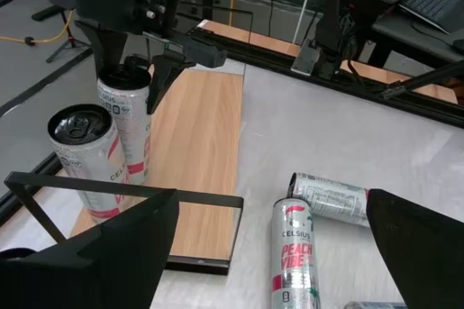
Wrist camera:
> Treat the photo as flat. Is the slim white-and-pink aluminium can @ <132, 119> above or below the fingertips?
Above.
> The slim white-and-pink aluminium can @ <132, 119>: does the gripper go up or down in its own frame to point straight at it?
Down.
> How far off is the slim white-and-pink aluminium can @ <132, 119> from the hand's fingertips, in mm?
259 mm.
